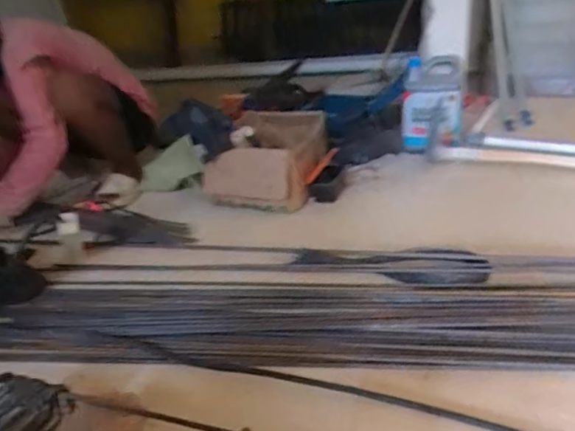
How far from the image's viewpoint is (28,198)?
1.313 m

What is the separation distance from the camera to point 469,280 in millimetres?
988

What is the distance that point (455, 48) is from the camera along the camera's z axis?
1.623 m

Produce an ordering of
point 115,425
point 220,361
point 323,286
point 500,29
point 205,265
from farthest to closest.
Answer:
point 500,29 > point 205,265 > point 323,286 > point 220,361 > point 115,425

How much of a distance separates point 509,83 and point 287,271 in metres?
1.540

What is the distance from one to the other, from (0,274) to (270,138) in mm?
877

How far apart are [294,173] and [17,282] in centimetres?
73.7

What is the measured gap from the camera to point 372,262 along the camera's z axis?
106.4 centimetres

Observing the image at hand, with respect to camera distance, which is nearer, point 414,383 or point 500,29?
point 414,383

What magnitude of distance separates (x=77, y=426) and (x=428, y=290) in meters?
0.669

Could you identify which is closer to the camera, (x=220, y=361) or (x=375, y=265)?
(x=220, y=361)

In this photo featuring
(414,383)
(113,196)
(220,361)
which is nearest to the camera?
(414,383)

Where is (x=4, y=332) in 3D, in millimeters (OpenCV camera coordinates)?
(-578, 239, 980)

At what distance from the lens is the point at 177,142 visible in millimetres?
1500

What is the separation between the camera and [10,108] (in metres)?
1.390

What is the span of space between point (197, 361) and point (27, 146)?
74.3 cm

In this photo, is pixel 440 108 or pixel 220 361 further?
pixel 440 108

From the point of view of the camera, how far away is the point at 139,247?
1.286 meters

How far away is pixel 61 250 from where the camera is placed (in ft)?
4.255

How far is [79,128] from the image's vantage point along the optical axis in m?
1.510

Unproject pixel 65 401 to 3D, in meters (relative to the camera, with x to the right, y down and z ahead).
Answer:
(-0.322, 0.271, 0.697)

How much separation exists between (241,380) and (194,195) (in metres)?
0.771

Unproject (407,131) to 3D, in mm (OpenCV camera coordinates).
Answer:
(414, -289, 1659)
